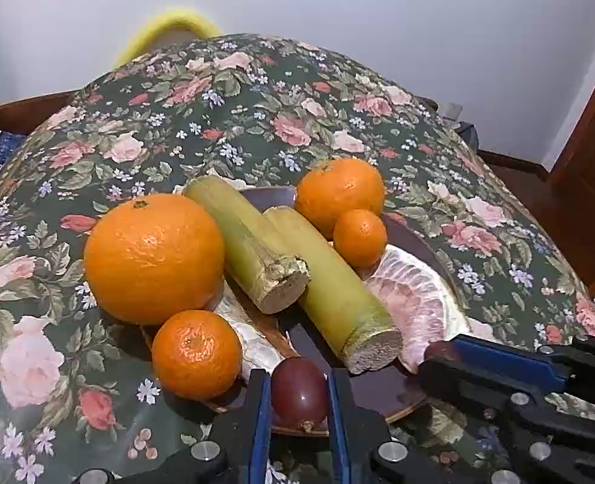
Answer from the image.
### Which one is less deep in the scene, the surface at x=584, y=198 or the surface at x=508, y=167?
Should be the surface at x=584, y=198.

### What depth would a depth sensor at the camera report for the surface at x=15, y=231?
It's roughly 20.7 centimetres from the lens.

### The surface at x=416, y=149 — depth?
Somewhere near 42.5 centimetres.

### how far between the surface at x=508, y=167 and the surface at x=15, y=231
About 233.9 centimetres apart.

